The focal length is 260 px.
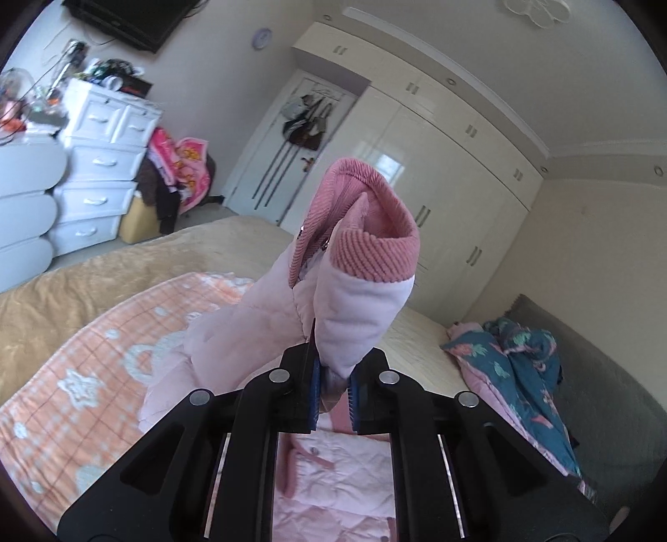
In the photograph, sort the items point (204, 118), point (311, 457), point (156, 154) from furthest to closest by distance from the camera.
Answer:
point (204, 118), point (156, 154), point (311, 457)

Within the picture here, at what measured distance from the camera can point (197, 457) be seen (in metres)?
0.04

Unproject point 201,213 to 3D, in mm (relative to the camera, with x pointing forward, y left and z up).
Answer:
(2413, 1389, 543)

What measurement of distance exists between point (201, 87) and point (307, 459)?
7.386ft

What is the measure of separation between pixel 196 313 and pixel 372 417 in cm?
53.6

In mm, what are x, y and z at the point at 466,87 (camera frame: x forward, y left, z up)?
(1937, -1394, 1861)

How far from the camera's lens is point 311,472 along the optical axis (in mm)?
276

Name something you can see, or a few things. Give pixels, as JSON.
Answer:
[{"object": "darker pink ribbed cuff", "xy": [371, 232]}]

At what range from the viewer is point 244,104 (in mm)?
2198

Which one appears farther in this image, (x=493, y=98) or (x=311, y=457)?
(x=493, y=98)

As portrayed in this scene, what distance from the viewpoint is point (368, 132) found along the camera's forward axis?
2.32 m

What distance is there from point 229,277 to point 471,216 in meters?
2.64

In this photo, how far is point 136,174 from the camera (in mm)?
1019

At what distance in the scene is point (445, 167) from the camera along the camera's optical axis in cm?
238.0

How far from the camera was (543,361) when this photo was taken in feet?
3.30

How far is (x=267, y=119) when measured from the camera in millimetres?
2806

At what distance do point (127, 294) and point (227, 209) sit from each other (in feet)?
9.71

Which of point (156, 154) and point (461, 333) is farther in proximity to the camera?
point (461, 333)
